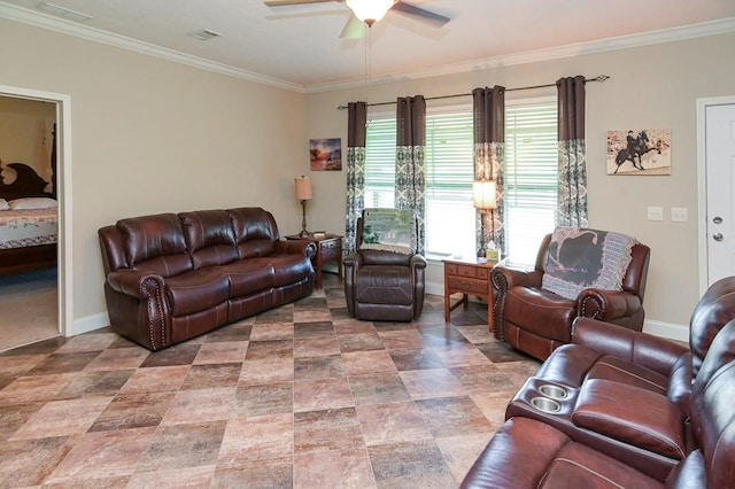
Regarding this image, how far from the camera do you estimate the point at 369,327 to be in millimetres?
4418

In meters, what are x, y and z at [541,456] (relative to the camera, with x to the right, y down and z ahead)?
(0.61, 0.74, 1.55)

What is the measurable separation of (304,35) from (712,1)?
3.25 m

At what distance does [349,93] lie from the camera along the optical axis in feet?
20.1

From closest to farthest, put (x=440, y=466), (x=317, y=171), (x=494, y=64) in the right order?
(x=440, y=466), (x=494, y=64), (x=317, y=171)

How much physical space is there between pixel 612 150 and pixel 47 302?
6.39m

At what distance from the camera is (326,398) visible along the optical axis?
9.78 feet

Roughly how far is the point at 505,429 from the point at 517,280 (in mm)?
2292

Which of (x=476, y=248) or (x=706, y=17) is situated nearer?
(x=706, y=17)

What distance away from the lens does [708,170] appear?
3.90 meters

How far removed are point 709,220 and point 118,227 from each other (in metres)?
5.35

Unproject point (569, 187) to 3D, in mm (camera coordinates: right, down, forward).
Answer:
(2037, -575, 4492)

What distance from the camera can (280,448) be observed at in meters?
2.43

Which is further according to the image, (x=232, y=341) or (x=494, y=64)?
(x=494, y=64)

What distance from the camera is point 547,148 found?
470cm

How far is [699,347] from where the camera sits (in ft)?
6.06

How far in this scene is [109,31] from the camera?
4.10 metres

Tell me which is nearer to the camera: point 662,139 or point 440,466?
point 440,466

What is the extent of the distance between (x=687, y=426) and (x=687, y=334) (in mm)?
3030

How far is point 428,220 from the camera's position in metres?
5.68

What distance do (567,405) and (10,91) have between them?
15.1ft

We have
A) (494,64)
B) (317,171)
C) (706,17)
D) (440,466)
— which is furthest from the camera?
(317,171)

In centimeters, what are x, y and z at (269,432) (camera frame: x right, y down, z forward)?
(-57, 109, 259)
